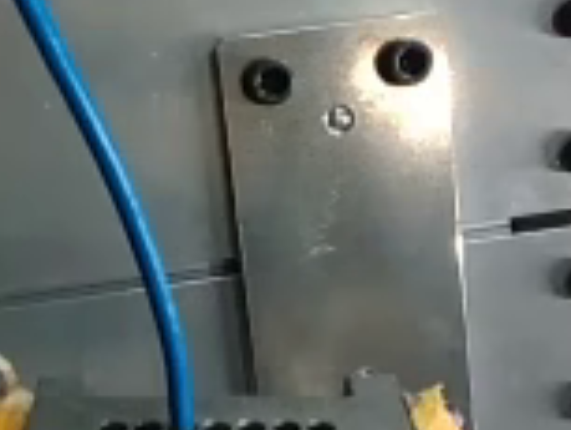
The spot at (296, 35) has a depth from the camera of 242 mm.
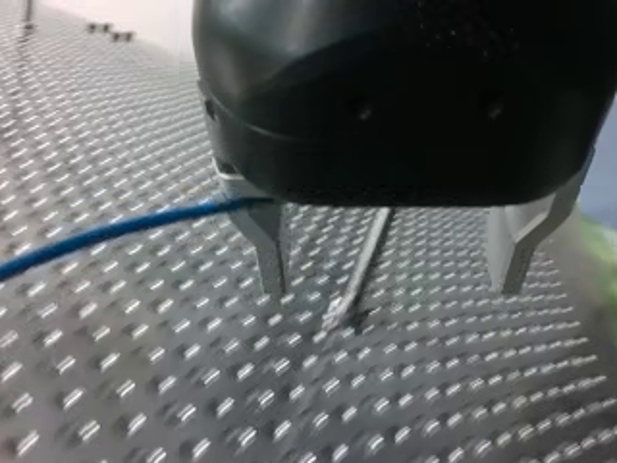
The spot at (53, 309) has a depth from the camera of 206 mm.
